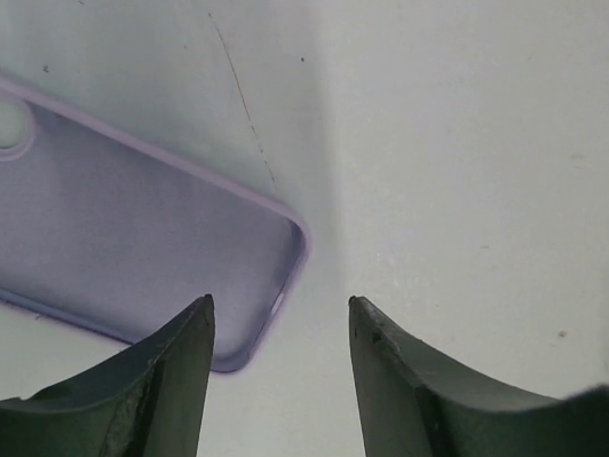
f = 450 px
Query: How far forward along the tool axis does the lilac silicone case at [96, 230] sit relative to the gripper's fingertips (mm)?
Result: 31 millimetres.
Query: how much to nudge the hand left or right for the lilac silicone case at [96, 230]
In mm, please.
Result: 69 millimetres to the left.
